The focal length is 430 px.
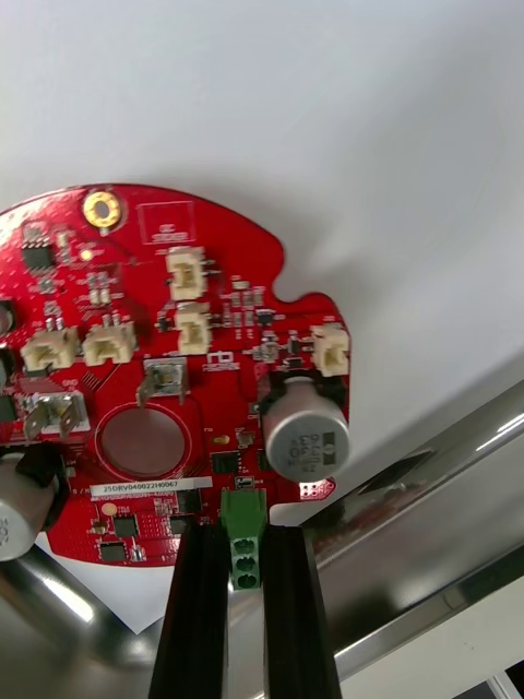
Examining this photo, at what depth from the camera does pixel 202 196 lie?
0.320 feet

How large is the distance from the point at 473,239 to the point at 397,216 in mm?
21

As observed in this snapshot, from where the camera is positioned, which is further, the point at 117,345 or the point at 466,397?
the point at 466,397

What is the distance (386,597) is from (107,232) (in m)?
0.11

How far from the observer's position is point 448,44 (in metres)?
0.09

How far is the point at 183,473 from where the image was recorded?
0.11 metres

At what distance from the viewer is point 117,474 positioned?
10.5 cm

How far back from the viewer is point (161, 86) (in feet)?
0.29

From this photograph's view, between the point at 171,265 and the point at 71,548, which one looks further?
the point at 71,548

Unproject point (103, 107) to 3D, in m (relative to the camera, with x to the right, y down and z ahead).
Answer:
(-0.031, -0.049, 0.090)

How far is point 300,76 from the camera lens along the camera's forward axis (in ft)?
0.30

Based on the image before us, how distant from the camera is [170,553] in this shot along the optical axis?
114 mm

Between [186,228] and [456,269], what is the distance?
70 millimetres

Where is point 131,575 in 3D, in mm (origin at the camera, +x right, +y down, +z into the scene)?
(-36, 71, 128)

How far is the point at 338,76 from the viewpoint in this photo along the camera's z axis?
0.302ft

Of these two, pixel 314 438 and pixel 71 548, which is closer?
pixel 314 438

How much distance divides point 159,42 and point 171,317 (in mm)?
56
